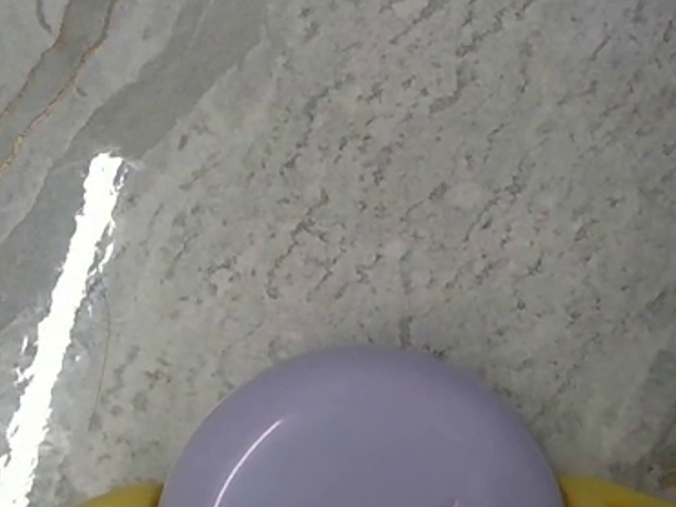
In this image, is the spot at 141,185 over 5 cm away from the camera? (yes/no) yes
